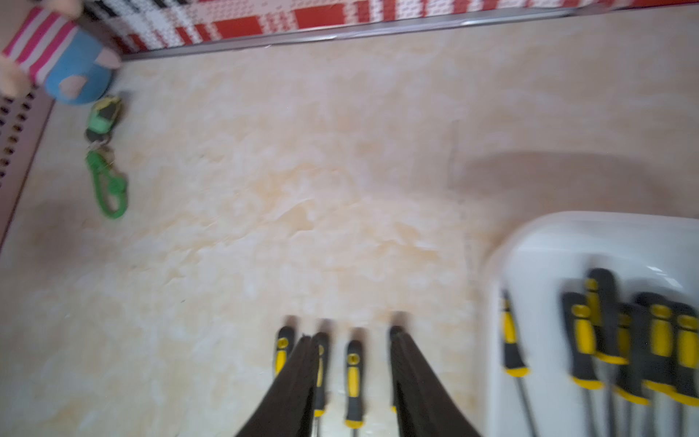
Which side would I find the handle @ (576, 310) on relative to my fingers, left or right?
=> Right.
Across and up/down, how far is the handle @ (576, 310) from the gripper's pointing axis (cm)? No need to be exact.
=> 17 cm right, 6 cm down.
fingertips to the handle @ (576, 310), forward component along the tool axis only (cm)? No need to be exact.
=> 8 cm.
